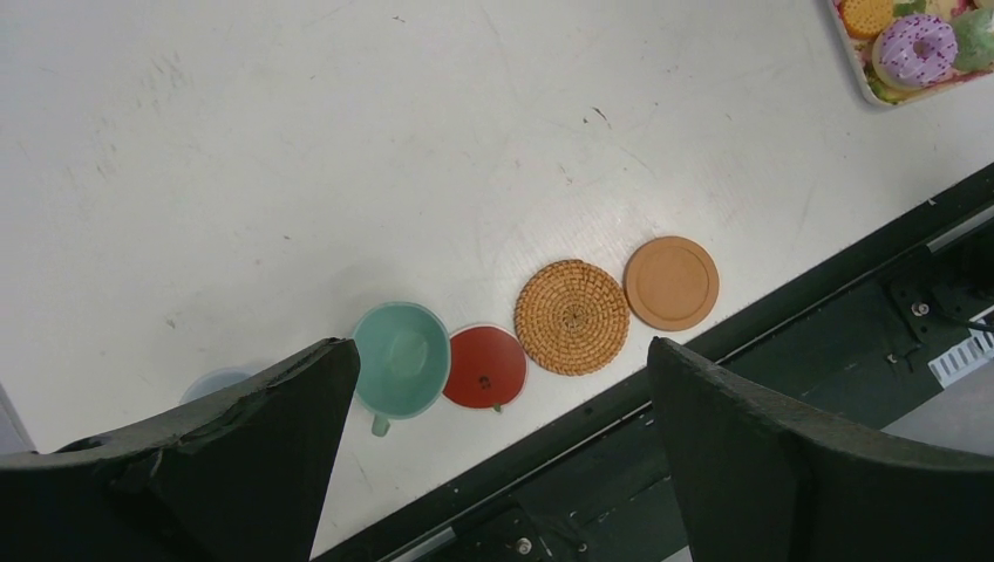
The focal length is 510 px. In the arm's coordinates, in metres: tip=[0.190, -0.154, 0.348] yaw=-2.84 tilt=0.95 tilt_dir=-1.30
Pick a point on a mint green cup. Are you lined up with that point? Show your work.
Mint green cup: pixel (402, 334)
Going straight down, the gripper lands at: (490, 333)
Gap right in the picture ≈ -0.082 m
Gap up in the picture ≈ -0.001 m
Picture right, in the arm's axes = (cos(yaw), sin(yaw)) = (cos(-2.84), sin(-2.84)) = (-0.955, -0.297)
Picture up, in the arm's axes = (-sin(yaw), cos(yaw)) = (0.297, -0.955)
Move = gap right · picture right + gap up · picture up = -0.082 · (-0.955, -0.297) + (-0.001) · (0.297, -0.955) = (0.078, 0.025) m
Goal = tip + move = (0.190, -0.154) + (0.078, 0.025) = (0.268, -0.129) m
Distance to move = √(0.078² + 0.025²) = 0.082 m
Lined up (within 0.02 m)? 0.082 ≥ 0.02, so no
